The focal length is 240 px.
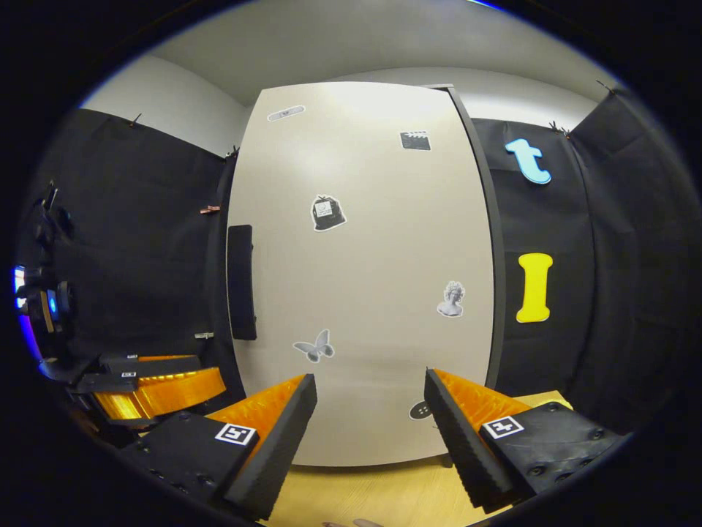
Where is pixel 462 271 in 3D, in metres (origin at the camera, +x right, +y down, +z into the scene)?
(0.144, 0.012, 0.278)

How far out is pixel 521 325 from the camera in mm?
728

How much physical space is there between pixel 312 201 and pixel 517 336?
0.94 metres

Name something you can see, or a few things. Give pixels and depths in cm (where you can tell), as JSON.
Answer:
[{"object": "cabinet door", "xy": [374, 293], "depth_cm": 30.4}, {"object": "worktop", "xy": [368, 498]}, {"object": "butterfly", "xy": [317, 348]}]

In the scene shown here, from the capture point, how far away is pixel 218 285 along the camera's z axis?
1011mm

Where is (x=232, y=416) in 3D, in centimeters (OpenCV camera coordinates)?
(-5.9, 8.3, 8.0)

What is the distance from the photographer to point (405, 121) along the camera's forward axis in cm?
31.3

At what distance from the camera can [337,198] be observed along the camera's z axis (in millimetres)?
325

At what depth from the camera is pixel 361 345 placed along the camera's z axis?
0.30m

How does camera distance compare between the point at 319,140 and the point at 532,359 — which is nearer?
the point at 319,140

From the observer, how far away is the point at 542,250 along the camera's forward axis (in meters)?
0.71

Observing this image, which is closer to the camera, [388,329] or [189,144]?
[388,329]

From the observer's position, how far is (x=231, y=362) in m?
0.96

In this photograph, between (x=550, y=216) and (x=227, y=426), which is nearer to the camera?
(x=227, y=426)

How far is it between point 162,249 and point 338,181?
1064mm

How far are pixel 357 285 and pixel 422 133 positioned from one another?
285 mm

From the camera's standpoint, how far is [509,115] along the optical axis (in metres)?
0.77

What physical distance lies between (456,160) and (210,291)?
1.18m
